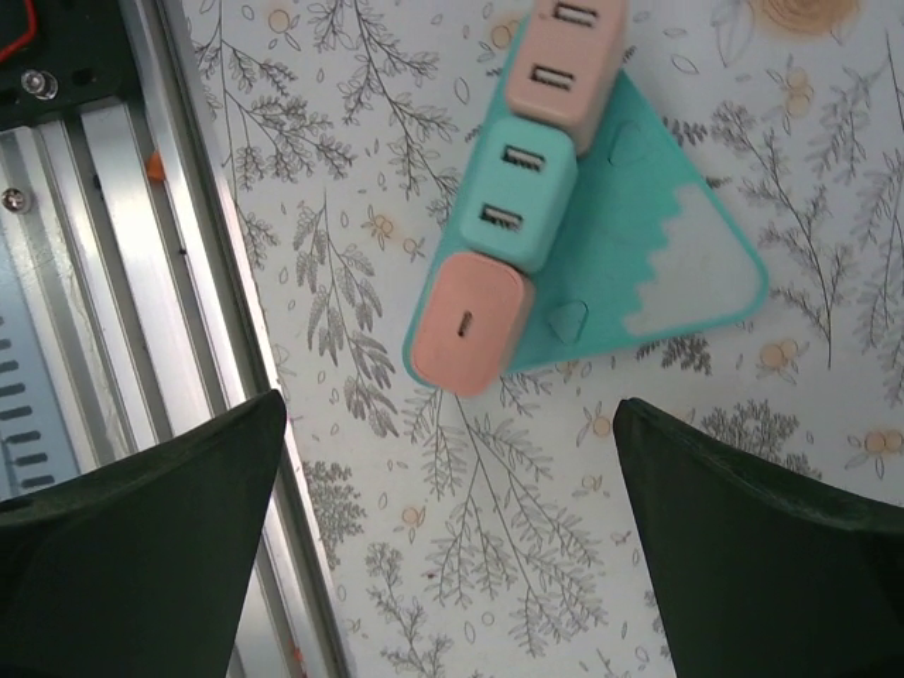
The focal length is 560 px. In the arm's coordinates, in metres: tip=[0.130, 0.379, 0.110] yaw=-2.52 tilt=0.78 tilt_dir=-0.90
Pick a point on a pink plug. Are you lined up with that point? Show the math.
Pink plug: at (475, 314)
Going straight down, the gripper lands at: (452, 392)
Error right in the picture: about 0.007 m
Error up in the picture: about 0.025 m
Picture right, in the arm's axes = (cos(yaw), sin(yaw)) = (cos(-2.52), sin(-2.52)) = (-0.813, -0.582)
Picture up, in the arm's axes = (-sin(yaw), cos(yaw)) = (0.582, -0.813)
Move = error right * picture right + error up * picture up = 0.007 * (-0.813, -0.582) + 0.025 * (0.582, -0.813) = (0.009, -0.024) m
New position = tip + move = (0.130, 0.379) + (0.009, -0.024) = (0.139, 0.355) m
Length of the move = sqrt(0.009^2 + (-0.024)^2) = 0.026 m
Lined up (within 0.02 m)? 0.026 >= 0.02, so no
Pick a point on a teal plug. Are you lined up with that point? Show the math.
Teal plug: at (526, 168)
Going straight down, the gripper lands at: (452, 392)
Error right in the picture: about 0.021 m
Error up in the picture: about 0.067 m
Picture right, in the arm's axes = (cos(yaw), sin(yaw)) = (cos(-2.52), sin(-2.52)) = (-0.813, -0.582)
Picture up, in the arm's axes = (-sin(yaw), cos(yaw)) = (0.582, -0.813)
Move = error right * picture right + error up * picture up = 0.021 * (-0.813, -0.582) + 0.067 * (0.582, -0.813) = (0.022, -0.067) m
New position = tip + move = (0.130, 0.379) + (0.022, -0.067) = (0.152, 0.312) m
Length of the move = sqrt(0.022^2 + (-0.067)^2) = 0.071 m
Lined up (within 0.02 m)? 0.071 >= 0.02, so no
